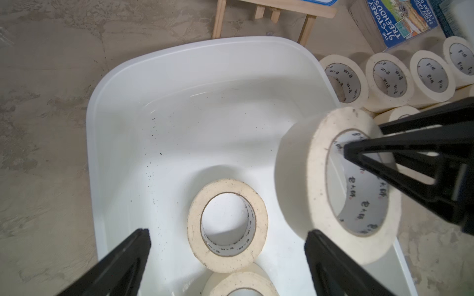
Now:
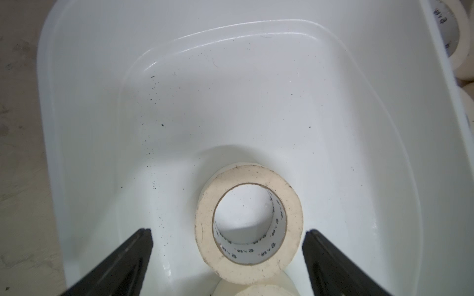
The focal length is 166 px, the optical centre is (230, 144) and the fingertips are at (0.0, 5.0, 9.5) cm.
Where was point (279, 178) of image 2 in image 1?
[248, 187]
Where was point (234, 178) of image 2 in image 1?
[215, 189]
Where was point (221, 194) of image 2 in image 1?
[206, 202]
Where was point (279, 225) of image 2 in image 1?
[252, 225]
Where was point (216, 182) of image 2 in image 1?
[202, 193]
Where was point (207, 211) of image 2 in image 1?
[196, 216]
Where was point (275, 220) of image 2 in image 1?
[249, 222]
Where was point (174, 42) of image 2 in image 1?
[170, 95]
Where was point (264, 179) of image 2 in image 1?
[237, 188]
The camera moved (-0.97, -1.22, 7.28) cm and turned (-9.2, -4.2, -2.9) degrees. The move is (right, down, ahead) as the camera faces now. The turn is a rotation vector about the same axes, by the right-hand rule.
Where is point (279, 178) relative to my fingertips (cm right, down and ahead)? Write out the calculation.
Same point in image 1: (248, 187)
Lens distortion: small
With the camera's turn undone = (248, 187) rotated by (9.2, 4.2, 2.9) degrees = (258, 161)
Parallax in x = 258 - 279 = -21 px
Pixels from centre = 258 - 230 = 28 px
Depth = (focal length * move right - pixels from centre * move ahead) / parallax = (166 * (-0.97) - 28 * 7.28) / (-21) = (-161.02 - 203.84) / (-21) = -364.86 / (-21) = 17.4 cm
Right of the camera: about 5.2 cm
Down from the camera: about 3.4 cm
From the fingertips = (right, down, depth) - fingertips = (5.2, 3.4, 17.4) - (0.0, 5.0, 9.5) = (5.2, -1.6, 7.9) cm
Between the fingers? no
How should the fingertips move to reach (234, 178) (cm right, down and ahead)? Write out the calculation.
Same point in image 1: (215, 189)
Lens distortion: small, but non-square pixels can throw off triangulation
Estimated depth: about 17.4 cm
Right of the camera: about 0.5 cm
Down from the camera: about 3.4 cm
From the fingertips = (right, down, depth) - fingertips = (0.5, 3.4, 17.4) - (0.0, 5.0, 9.5) = (0.5, -1.6, 7.9) cm
Between the fingers? no
